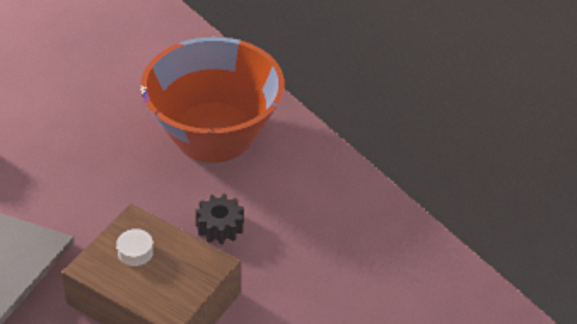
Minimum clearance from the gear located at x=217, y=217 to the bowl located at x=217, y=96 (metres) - 0.029m
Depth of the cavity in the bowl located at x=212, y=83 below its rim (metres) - 0.037m
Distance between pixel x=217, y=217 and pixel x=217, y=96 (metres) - 0.095m
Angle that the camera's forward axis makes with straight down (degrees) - 44 degrees
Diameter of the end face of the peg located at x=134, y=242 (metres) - 0.019m
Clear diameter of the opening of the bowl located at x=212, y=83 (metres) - 0.078m
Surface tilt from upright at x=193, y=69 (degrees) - 23 degrees
